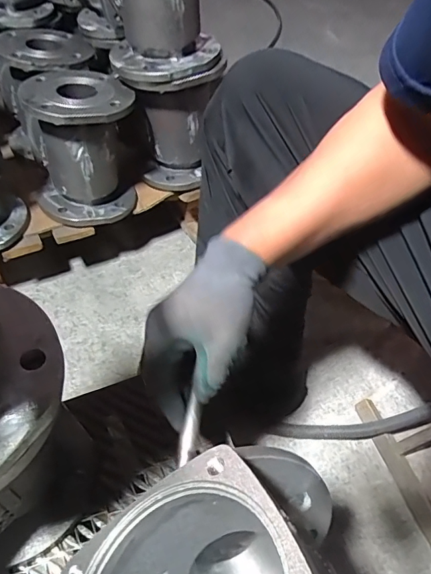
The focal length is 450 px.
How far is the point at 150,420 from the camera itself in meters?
0.520

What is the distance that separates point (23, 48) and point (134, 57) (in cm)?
21.2

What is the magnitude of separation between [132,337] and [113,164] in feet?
1.029

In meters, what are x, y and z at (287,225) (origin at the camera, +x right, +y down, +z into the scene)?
(0.060, -0.051, 0.390)

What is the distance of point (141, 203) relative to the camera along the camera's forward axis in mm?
895

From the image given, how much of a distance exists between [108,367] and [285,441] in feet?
1.083

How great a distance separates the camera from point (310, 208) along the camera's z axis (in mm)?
391

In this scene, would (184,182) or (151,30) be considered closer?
(151,30)

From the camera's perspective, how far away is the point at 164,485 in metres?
0.287

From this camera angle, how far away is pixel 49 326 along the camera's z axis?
13.09 inches

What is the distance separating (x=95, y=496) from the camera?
0.447 m

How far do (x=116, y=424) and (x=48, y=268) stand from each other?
506 millimetres

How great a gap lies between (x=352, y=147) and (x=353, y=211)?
0.052 meters

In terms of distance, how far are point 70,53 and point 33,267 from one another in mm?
399

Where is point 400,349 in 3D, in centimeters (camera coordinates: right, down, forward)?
(35.0, 12.2, 86.9)

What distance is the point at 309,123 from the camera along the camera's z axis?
0.474 metres

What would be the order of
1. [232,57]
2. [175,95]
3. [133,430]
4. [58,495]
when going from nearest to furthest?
[58,495] < [133,430] < [175,95] < [232,57]

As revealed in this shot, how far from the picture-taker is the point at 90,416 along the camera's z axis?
0.504 m

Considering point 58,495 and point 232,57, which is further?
point 232,57

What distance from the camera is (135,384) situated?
1.810 feet

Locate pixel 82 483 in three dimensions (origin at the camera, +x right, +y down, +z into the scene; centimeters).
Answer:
(-14.1, 20.8, 45.3)

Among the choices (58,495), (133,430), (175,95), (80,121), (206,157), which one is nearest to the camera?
(58,495)

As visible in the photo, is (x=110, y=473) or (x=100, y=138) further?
(x=100, y=138)
